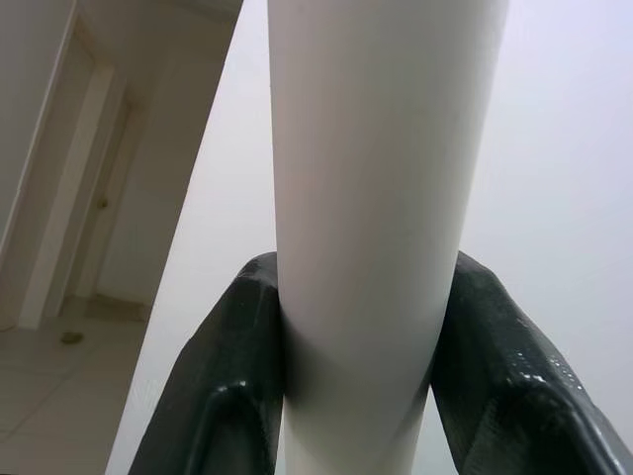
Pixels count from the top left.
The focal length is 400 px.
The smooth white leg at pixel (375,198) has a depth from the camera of 56 mm.
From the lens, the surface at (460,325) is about 67 mm away.
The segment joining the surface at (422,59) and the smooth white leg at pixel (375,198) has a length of 19 mm.
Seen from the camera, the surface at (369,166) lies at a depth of 55 mm.
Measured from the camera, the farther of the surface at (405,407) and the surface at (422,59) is the surface at (405,407).
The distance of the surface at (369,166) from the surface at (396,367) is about 34 mm.
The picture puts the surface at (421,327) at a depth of 66 mm.
